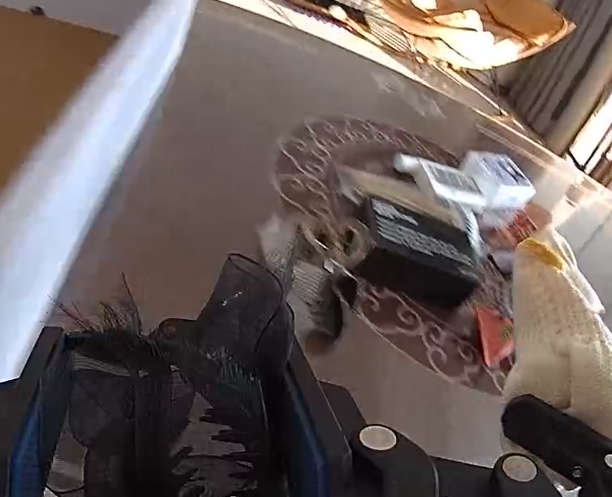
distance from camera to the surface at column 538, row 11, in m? ~2.070 meters
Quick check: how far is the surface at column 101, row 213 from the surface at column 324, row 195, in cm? ~18.9 centimeters
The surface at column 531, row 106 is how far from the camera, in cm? ~273.7 centimeters
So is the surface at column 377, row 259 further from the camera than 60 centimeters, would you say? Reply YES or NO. NO
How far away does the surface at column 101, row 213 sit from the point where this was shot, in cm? ~30.0 centimeters
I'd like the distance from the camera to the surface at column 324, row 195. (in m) ~0.418 meters
